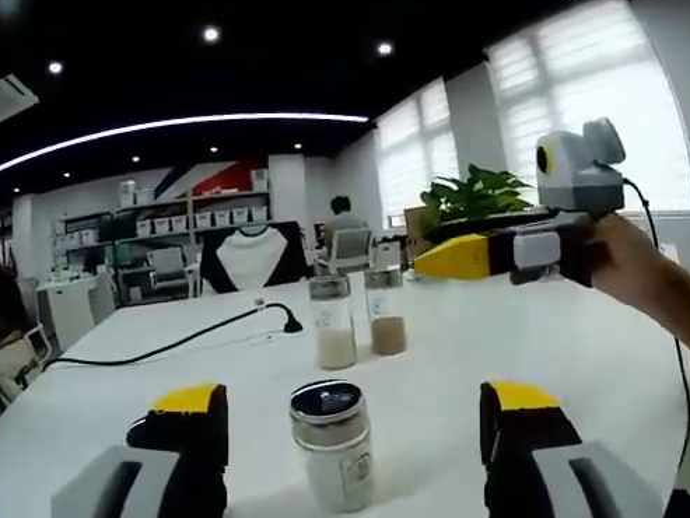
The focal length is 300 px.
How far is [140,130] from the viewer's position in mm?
3490

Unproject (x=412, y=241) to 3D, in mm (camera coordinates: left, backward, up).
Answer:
(-270, -1160, 71)

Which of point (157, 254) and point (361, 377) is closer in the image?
point (361, 377)

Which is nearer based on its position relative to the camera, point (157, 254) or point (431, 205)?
point (431, 205)

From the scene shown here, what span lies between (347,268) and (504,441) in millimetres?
2814

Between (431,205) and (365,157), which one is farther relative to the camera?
(365,157)

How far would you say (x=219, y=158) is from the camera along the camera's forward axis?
16.004 feet

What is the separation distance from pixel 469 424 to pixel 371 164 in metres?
4.67

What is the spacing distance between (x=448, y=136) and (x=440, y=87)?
2.094 feet

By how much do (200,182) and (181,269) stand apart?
5.714ft

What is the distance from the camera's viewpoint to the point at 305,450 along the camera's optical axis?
0.464 ft

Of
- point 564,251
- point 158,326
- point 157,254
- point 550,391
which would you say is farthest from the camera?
point 157,254

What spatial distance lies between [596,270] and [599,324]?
297mm

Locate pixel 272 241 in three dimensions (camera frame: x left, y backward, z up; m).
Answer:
(0.313, -1.237, 0.075)

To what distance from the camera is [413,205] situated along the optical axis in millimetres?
3754

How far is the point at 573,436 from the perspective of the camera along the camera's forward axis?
0.06 metres

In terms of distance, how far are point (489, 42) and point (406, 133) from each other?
68.99 inches

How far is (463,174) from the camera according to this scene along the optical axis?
282.5 cm

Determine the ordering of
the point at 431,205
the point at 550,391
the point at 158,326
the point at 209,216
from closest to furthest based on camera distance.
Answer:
the point at 550,391 → the point at 158,326 → the point at 431,205 → the point at 209,216

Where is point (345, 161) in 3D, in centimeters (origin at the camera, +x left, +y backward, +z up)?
(0.9, -537.7, 184.6)

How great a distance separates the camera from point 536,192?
208.0 centimetres

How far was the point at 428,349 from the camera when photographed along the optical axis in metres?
0.41

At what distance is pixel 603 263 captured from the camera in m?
0.16
